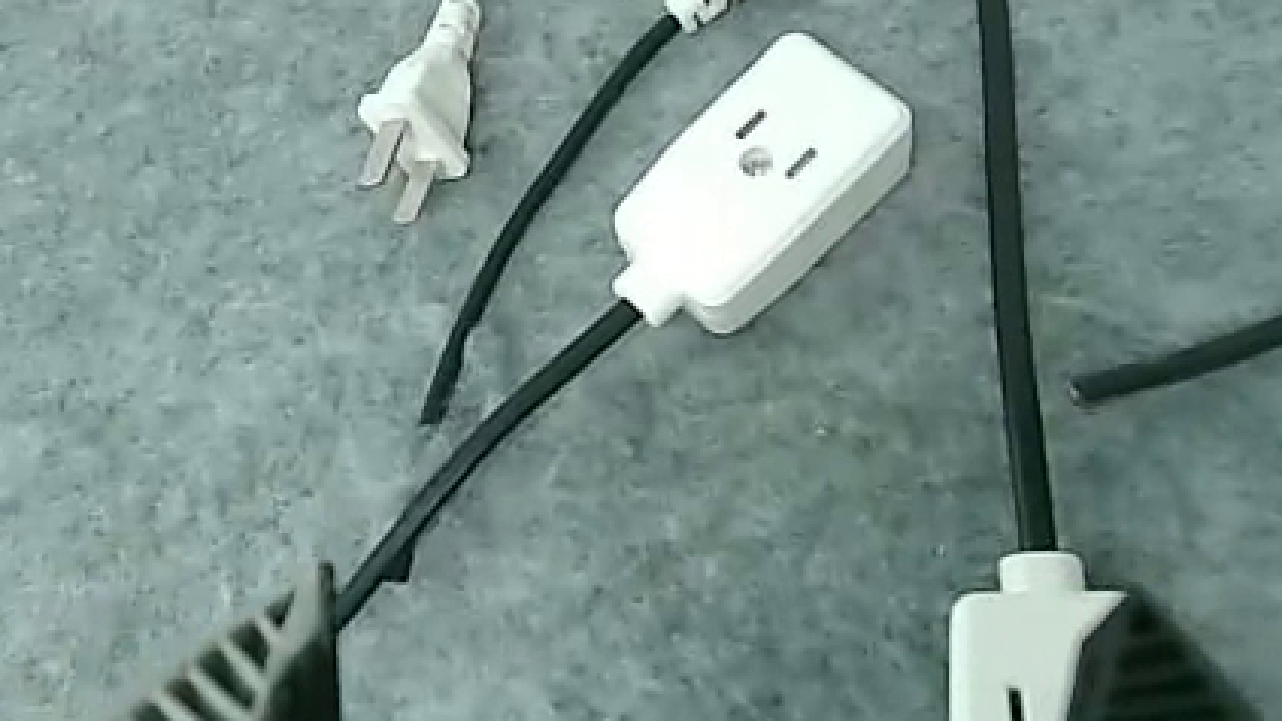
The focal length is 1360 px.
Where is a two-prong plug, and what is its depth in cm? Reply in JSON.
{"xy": [419, 119], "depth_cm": 26.9}
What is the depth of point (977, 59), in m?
0.263
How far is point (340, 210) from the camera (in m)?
0.290
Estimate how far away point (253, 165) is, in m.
0.301
